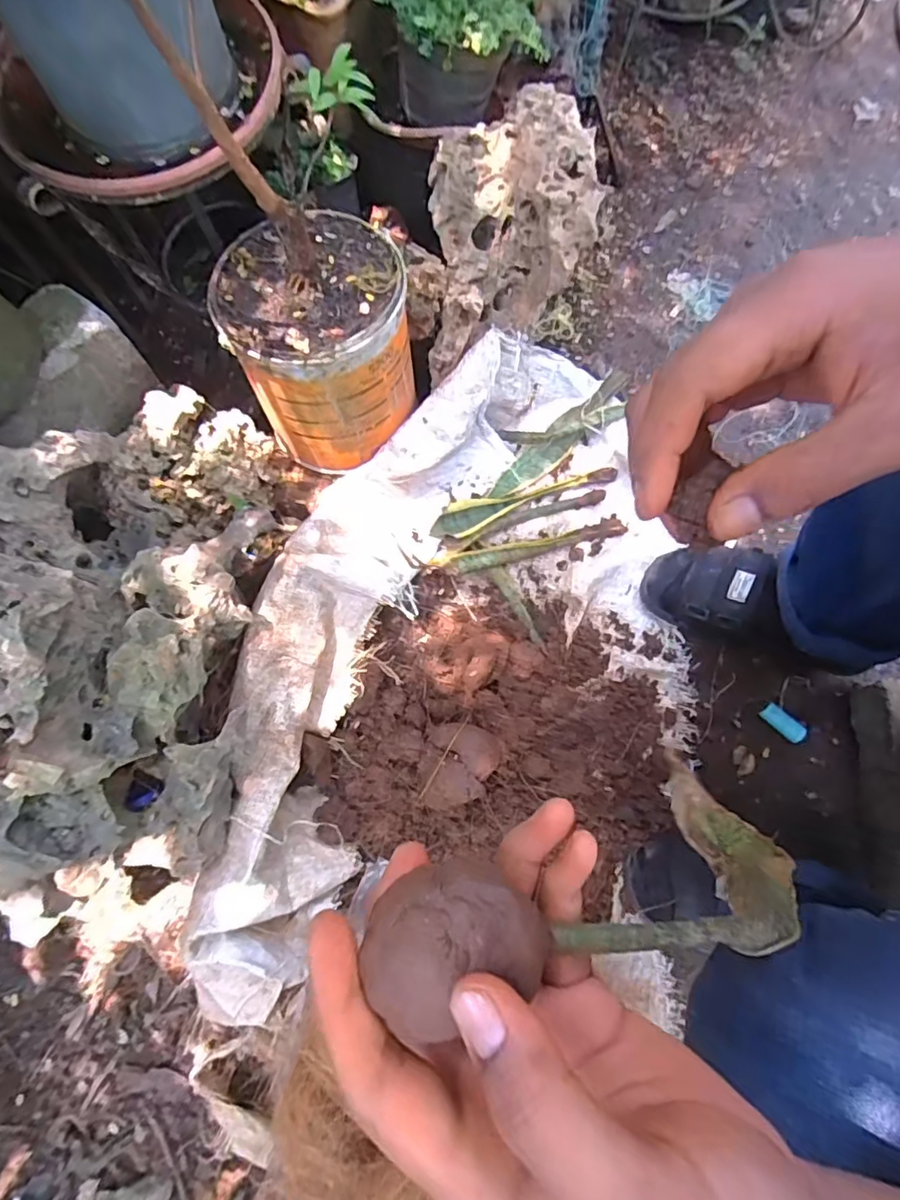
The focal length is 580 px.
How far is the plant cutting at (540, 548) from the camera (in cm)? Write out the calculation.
Opposite edges: (430, 567), (626, 529)
Actual size ≈ 23.7 cm
Apparent size = sqrt((626 - 430)^2 + (567 - 529)^2) = 200 px
Distance from the camera = focal length * actual size / apparent size = 580 * 23.7 / 200 = 68.7 cm
